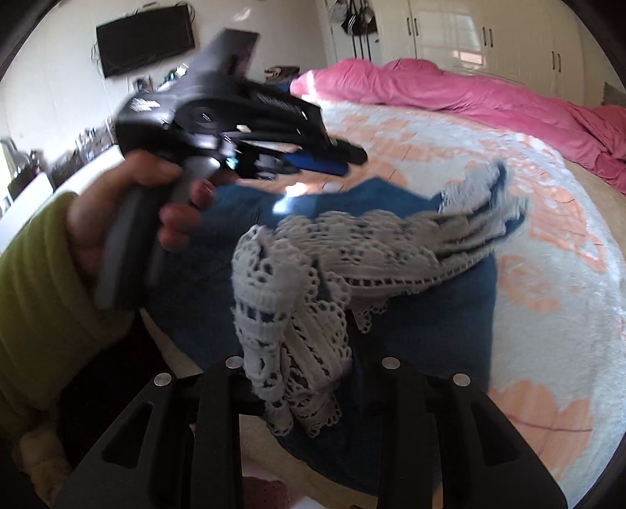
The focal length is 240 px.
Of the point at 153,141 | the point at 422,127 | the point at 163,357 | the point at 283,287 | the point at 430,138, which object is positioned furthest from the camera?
the point at 422,127

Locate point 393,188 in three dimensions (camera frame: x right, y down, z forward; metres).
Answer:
(0.088, -0.073, 0.237)

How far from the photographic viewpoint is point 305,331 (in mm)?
87

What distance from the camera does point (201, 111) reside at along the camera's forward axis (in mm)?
98

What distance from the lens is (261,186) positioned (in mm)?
316

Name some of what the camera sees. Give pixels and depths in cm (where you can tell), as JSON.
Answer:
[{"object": "bunched lace hem", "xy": [297, 313]}, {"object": "pants", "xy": [430, 329], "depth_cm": 12.0}, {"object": "wall TV", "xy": [144, 37]}]

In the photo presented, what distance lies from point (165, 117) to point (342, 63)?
89.7 centimetres

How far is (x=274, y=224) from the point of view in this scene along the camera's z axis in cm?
22.1

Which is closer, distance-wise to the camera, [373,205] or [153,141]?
[153,141]

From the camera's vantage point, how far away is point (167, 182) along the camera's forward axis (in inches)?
4.67

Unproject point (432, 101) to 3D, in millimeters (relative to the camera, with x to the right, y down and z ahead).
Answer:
(398, -509, 589)

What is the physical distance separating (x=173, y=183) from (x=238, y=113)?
5.7cm

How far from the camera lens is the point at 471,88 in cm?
49.6

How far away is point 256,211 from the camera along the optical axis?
9.51 inches

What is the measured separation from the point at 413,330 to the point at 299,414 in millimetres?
78

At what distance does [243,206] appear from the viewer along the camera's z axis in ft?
0.819

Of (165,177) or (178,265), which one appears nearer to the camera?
(165,177)

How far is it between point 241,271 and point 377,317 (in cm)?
9.4
